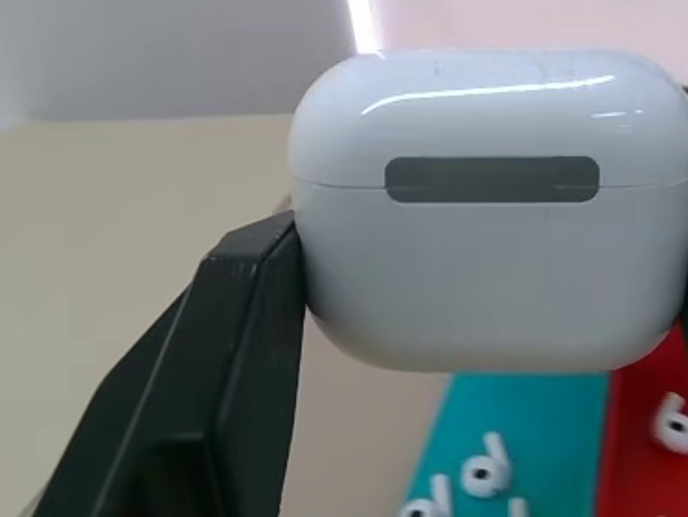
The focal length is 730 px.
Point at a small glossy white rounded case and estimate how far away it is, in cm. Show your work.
Location: (495, 203)
Edge pixels: (494, 54), (494, 368)
Size in the image = 368 - 54 = 314 px
Physical size ~ 4.0 cm
Distance = focal length * physical size / size in the image = 730 * 4.0 / 314 = 9.3 cm
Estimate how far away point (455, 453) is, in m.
0.279
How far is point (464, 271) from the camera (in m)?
0.089
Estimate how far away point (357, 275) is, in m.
0.091
